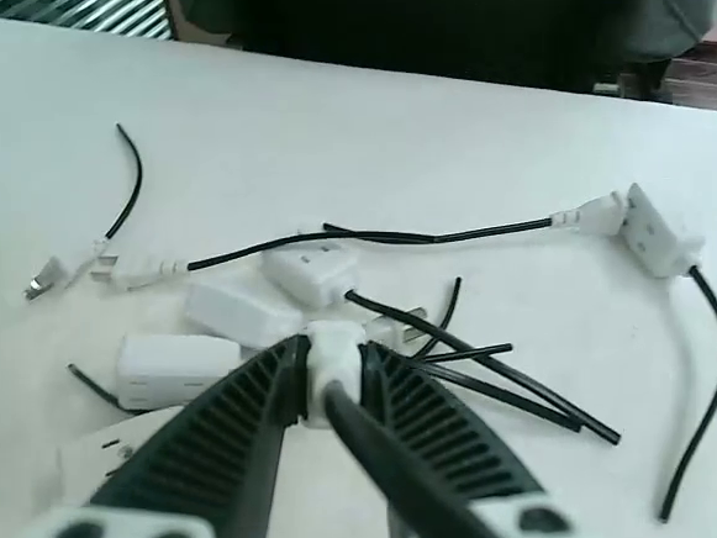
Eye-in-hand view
**Check: the white block at (332, 358) nearer than 2.6 in to camera? Write 1 for yes and 0 for no.**
0

**What's the depth of the surface at (712, 322) in this frame?**
10.8 in.

**Give the range difference of the surface at (385, 317) relative to the surface at (206, 447).**
6.5 in.

